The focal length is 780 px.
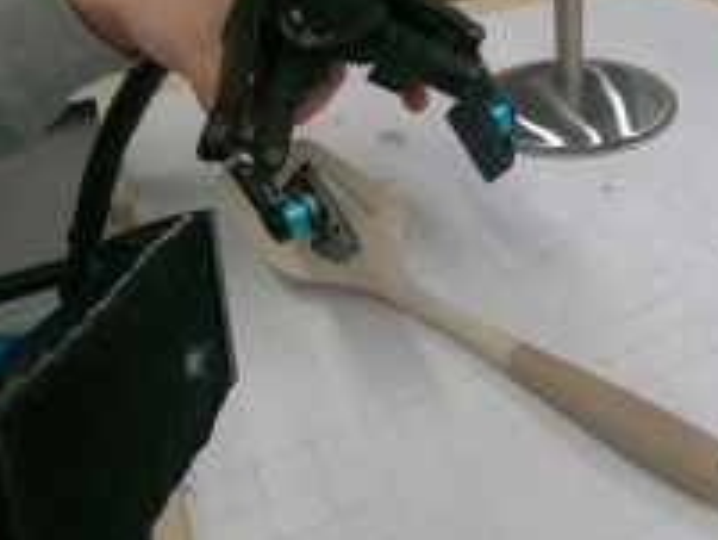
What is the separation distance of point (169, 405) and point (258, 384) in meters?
0.28

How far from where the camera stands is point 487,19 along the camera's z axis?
2.226 ft

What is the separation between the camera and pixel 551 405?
32.0 centimetres

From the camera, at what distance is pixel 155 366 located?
0.08 m

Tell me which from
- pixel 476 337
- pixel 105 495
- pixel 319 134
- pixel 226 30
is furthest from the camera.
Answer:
pixel 319 134

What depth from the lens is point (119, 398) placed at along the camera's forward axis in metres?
0.08

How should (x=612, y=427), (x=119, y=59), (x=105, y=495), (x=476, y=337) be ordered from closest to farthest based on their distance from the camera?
(x=105, y=495)
(x=612, y=427)
(x=476, y=337)
(x=119, y=59)

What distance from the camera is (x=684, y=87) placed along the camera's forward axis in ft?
1.70

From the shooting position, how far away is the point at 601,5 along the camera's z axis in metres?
0.67

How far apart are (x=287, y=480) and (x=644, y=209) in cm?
23.9

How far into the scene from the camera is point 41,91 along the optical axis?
15.11 inches

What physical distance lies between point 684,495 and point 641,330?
0.288 feet

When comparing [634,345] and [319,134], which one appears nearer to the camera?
[634,345]

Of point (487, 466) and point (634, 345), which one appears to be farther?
point (634, 345)

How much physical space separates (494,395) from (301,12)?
0.18 metres

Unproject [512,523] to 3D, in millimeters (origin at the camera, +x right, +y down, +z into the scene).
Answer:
(56, 92, 283)

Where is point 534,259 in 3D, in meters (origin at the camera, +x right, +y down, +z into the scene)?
(0.092, -0.005, 0.397)

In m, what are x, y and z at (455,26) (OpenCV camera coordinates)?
(0.044, -0.111, 0.345)

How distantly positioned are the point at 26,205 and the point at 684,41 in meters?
1.70

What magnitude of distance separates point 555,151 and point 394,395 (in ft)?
0.70

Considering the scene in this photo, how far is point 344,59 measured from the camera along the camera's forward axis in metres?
0.34

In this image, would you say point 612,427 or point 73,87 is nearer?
point 612,427

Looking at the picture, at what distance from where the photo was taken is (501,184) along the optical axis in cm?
46.0
